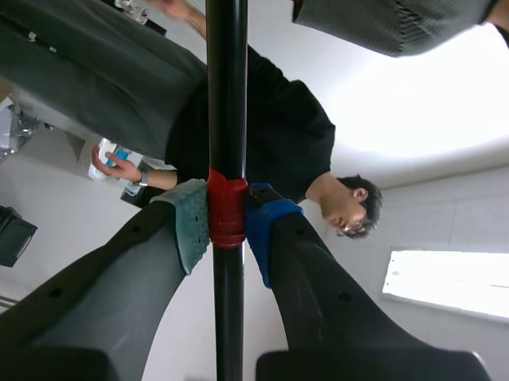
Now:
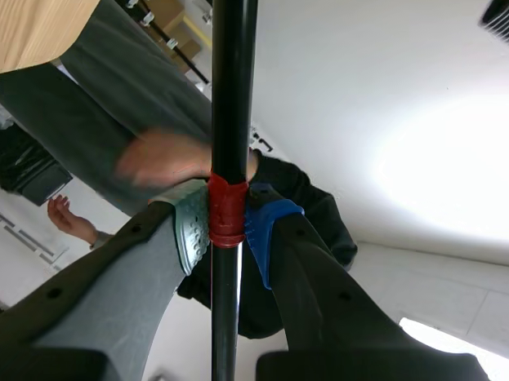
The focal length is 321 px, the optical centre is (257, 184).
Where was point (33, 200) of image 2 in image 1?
[4, 263]
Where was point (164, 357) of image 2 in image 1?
[189, 366]
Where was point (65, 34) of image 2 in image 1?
out of view
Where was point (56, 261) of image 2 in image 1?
hidden
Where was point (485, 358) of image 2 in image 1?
[468, 260]
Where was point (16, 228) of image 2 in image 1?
out of view
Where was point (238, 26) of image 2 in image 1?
on the gripper
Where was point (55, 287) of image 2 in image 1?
on the gripper
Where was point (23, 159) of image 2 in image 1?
out of view
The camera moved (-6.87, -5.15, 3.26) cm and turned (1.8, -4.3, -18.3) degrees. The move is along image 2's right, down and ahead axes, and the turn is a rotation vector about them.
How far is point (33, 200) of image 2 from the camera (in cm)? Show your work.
In image 1: (4, 263)
Lens distortion: too large to triangulate
Depth ≈ 196.5 cm
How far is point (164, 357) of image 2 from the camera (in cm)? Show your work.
In image 1: (189, 366)
Lens distortion: small
With the camera's turn undone = (189, 366) rotated by (-1.8, 4.3, 18.3) degrees = (158, 349)
Parallax in y = 349 - 357 = -8 px, too small to triangulate
Depth ≈ 256.9 cm
